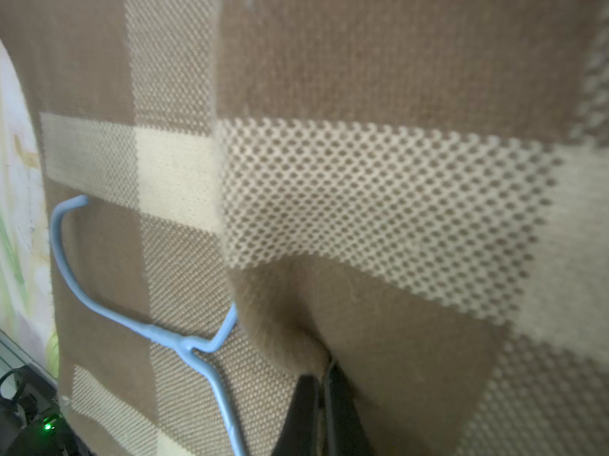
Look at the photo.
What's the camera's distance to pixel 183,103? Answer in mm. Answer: 89 millimeters
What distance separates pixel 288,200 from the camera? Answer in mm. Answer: 64 millimeters
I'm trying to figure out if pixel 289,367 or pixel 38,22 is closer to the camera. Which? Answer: pixel 289,367
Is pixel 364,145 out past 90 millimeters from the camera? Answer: no
